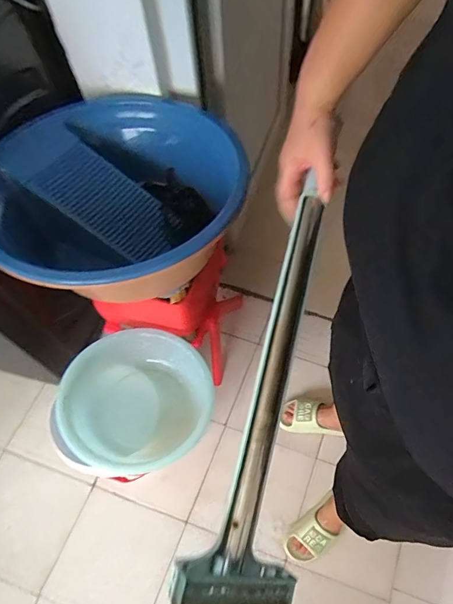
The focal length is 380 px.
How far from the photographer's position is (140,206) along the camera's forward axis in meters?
0.918

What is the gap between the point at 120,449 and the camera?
880mm

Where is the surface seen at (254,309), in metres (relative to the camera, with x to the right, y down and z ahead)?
(0.112, 0.049, 1.396)

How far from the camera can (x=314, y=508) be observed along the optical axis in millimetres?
1043

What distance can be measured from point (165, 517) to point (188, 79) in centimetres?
112.1

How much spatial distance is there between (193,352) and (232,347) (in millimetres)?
469

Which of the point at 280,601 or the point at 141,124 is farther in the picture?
the point at 141,124

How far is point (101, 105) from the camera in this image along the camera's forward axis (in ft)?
3.031

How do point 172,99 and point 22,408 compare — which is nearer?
point 172,99

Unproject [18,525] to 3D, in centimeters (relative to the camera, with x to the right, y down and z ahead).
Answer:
(-61.2, 67.6, 111.2)

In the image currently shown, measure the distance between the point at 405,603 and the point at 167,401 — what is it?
80.8 cm

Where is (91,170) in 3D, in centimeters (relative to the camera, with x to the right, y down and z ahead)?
(-27.3, -25.5, 90.2)

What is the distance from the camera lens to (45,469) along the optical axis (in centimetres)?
121.3

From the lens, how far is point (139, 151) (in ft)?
3.116

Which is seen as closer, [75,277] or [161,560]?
[75,277]

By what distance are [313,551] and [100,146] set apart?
1.115 meters

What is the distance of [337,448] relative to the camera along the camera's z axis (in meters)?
1.130

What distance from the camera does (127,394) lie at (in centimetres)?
93.9

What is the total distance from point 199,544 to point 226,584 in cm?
79.8

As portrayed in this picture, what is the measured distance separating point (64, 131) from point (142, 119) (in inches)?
6.26

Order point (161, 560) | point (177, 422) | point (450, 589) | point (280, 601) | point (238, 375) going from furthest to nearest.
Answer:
point (238, 375)
point (161, 560)
point (177, 422)
point (450, 589)
point (280, 601)

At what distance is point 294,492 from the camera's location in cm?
107.1

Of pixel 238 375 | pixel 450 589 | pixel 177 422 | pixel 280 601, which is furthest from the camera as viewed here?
pixel 238 375
